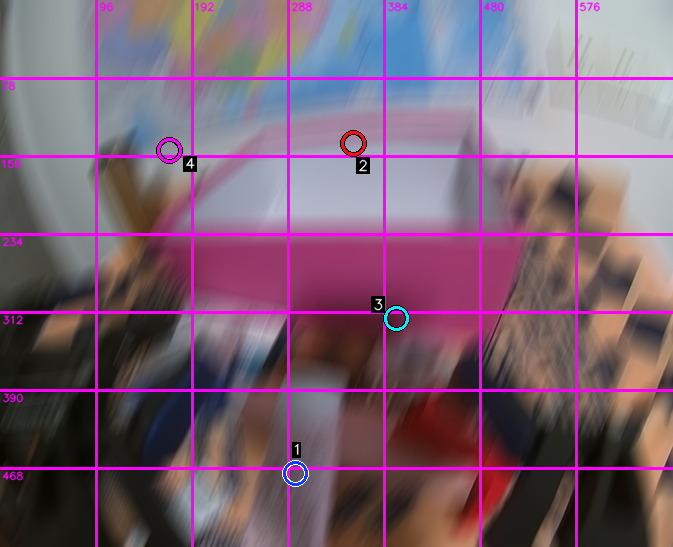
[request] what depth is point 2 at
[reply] 37.5 centimetres
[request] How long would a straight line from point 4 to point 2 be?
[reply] 41.3 centimetres
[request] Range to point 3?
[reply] 21.6 centimetres
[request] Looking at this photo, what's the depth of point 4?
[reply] 51.4 centimetres
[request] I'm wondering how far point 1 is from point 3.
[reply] 13.3 centimetres
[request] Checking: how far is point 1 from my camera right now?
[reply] 12.1 centimetres
